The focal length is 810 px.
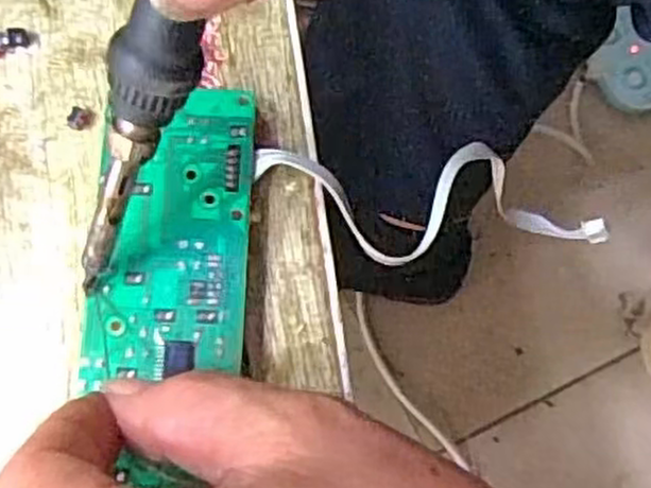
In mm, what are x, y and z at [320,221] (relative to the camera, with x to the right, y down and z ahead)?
(-2, -7, 255)

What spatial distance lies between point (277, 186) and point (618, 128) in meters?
0.620

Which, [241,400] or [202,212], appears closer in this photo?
[241,400]

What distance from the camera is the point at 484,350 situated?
29.00 inches

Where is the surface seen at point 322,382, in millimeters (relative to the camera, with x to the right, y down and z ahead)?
(-1, 41, 243)

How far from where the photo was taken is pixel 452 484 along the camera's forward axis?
146 mm

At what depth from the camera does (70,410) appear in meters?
0.181

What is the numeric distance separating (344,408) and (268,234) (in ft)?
0.330

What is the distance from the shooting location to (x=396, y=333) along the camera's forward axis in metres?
0.734

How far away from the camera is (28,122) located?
25.6 cm

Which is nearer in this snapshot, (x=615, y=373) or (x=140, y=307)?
(x=140, y=307)

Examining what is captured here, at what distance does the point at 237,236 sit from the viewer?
0.795ft

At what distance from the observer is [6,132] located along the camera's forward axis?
25.5 cm

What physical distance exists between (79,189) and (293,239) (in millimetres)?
70

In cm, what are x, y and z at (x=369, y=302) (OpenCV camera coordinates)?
(3.8, 5.3, 73.6)

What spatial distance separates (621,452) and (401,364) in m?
0.204

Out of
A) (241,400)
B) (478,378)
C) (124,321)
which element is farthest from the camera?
(478,378)

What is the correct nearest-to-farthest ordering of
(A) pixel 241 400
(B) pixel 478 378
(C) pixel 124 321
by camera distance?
1. (A) pixel 241 400
2. (C) pixel 124 321
3. (B) pixel 478 378

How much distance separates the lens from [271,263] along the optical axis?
0.251 m

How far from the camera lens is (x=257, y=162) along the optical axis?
0.812 ft

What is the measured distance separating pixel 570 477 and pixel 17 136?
607 mm

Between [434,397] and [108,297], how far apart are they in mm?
525

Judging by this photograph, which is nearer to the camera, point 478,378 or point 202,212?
point 202,212
